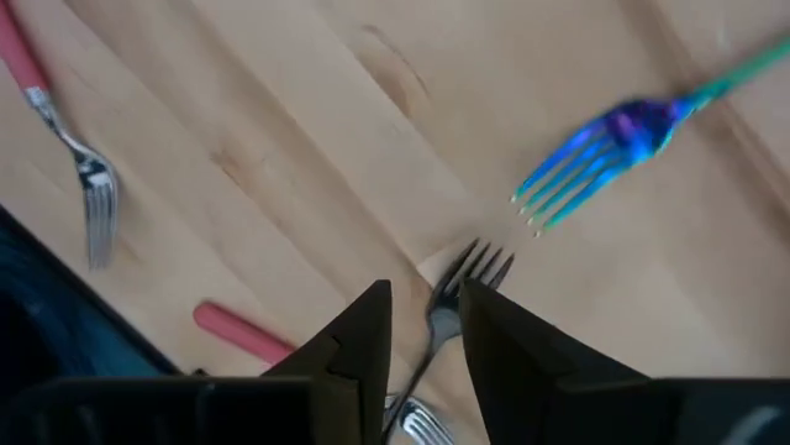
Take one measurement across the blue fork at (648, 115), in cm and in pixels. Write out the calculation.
Physical span ~ 2.0 cm
Endpoints: (637, 99), (667, 143)
Apparent span = sqrt((667 - 637)**2 + (143 - 99)**2) = 53 px
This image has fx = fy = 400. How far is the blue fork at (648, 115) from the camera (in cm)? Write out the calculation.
Distance = focal length * physical span / apparent span = 400 * 2.0 / 53 = 15.1 cm
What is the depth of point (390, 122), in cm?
17.5
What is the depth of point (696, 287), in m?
0.170
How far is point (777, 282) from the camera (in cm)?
16.1
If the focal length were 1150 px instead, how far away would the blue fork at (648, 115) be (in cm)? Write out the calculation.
Distance = focal length * physical span / apparent span = 1150 * 2.0 / 53 = 43.4 cm
